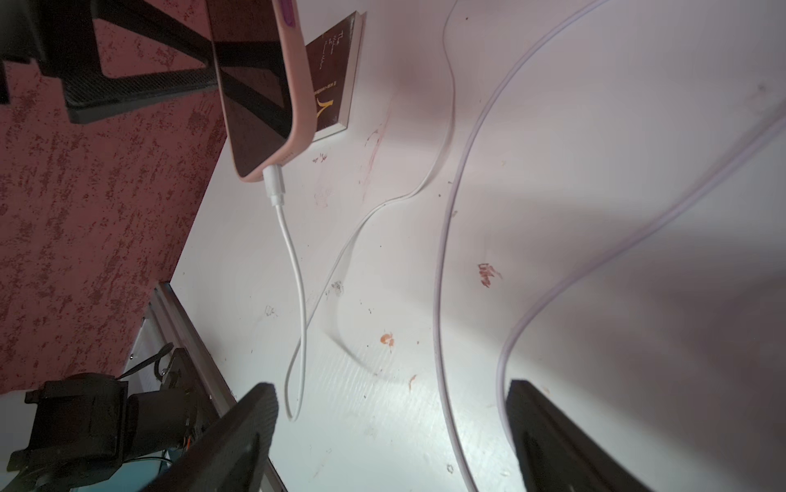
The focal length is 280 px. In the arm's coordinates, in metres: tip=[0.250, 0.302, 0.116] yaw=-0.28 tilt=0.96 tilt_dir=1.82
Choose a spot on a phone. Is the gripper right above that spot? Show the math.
Phone: pixel (266, 87)
Where the gripper would land: (487, 374)
Gap right in the picture ~ -0.041 m
Gap up in the picture ~ 0.119 m
Picture right, in the arm's axes = (cos(yaw), sin(yaw)) = (cos(-0.28), sin(-0.28)) = (0.961, -0.276)
Picture up, in the arm's axes = (-sin(yaw), cos(yaw)) = (0.276, 0.961)
Move = gap right * picture right + gap up * picture up = -0.041 * (0.961, -0.276) + 0.119 * (0.276, 0.961) = (-0.007, 0.126) m
New position = tip + move = (0.250, 0.302) + (-0.007, 0.126) = (0.243, 0.428) m
Distance to move = sqrt((-0.007)**2 + 0.126**2) = 0.126 m
Lined up (within 0.02 m)? 0.126 >= 0.02, so no
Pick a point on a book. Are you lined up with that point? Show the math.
Book: pixel (334, 50)
Where the gripper would land: (487, 374)
Gap right in the picture ~ -0.146 m
Gap up in the picture ~ 0.343 m
Picture right, in the arm's axes = (cos(yaw), sin(yaw)) = (cos(-0.28), sin(-0.28)) = (0.961, -0.276)
Picture up, in the arm's axes = (-sin(yaw), cos(yaw)) = (0.276, 0.961)
Move = gap right * picture right + gap up * picture up = -0.146 * (0.961, -0.276) + 0.343 * (0.276, 0.961) = (-0.046, 0.370) m
New position = tip + move = (0.250, 0.302) + (-0.046, 0.370) = (0.204, 0.672) m
Distance to move = sqrt((-0.046)**2 + 0.370**2) = 0.373 m
Lined up (within 0.02 m)? 0.373 >= 0.02, so no
